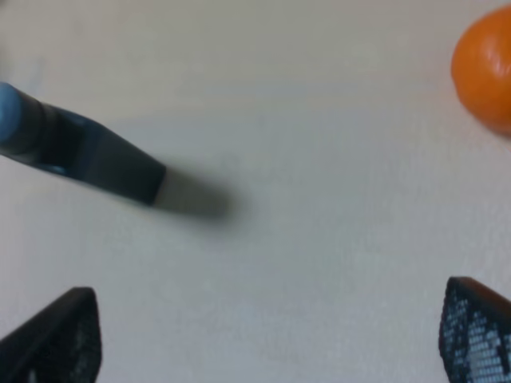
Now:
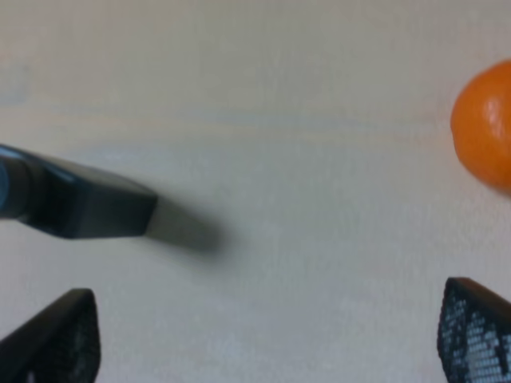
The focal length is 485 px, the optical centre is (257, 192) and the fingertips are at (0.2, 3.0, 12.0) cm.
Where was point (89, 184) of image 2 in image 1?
[99, 128]
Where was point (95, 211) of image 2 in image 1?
[105, 158]
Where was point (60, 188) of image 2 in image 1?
[71, 129]
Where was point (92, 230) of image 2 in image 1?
[101, 177]
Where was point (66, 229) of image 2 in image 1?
[74, 169]
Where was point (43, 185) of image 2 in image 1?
[54, 123]
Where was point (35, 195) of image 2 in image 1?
[46, 132]
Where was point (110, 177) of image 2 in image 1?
[121, 136]
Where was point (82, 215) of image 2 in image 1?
[92, 159]
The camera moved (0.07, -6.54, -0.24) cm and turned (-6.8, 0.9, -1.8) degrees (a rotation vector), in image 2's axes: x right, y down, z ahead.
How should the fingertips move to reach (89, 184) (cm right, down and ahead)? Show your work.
Same point in image 1: (99, 128)
Lens distortion: small
With the camera's turn undone = (99, 128) rotated by (6.8, -0.9, 1.8) degrees = (90, 62)
Disparity in y = 62 − 184 = -122 px
Pixels from centre = 62 − 192 = -130 px
Depth = (focal length × move down − pixels from centre × move ahead) ÷ disparity = (485 × (-6.54) − (-130) × (-0.24)) ÷ (-122) = (-3171.9 − 31.2) ÷ (-122) = -3203.1 ÷ (-122) = 26.3 cm
Right of the camera = (x − centre x) × depth ÷ focal length = (89 − 257) × 26.3 ÷ 485 = -9.1 cm
Down from the camera = (y − centre y) × depth ÷ focal length = (184 − 192) × 26.3 ÷ 485 = -0.4 cm
From the fingertips = (right, down, depth) − fingertips = (-9.1, -0.4, 26.3) − (0.2, 3.0, 12.0) = (-9.3, -3.4, 14.3) cm
Between the fingers? no
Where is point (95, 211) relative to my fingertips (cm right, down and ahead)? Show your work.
Same point in image 1: (105, 158)
Lens distortion: small
With the camera's turn undone = (105, 158) rotated by (6.8, -0.9, 1.8) degrees = (96, 94)
Disparity in y = 94 − 211 = -117 px
Pixels from centre = 94 − 192 = -98 px
Depth = (focal length × move down − pixels from centre × move ahead) ÷ disparity = (485 × (-6.54) − (-98) × (-0.24)) ÷ (-117) = (-3171.9 − 23.52) ÷ (-117) = -3195.42 ÷ (-117) = 27.3 cm
Right of the camera = (x − centre x) × depth ÷ focal length = (95 − 257) × 27.3 ÷ 485 = -9.1 cm
Down from the camera = (y − centre y) × depth ÷ focal length = (211 − 192) × 27.3 ÷ 485 = 1.1 cm
From the fingertips = (right, down, depth) − fingertips = (-9.1, 1.1, 27.3) − (0.2, 3.0, 12.0) = (-9.3, -1.9, 15.3) cm
Between the fingers? no
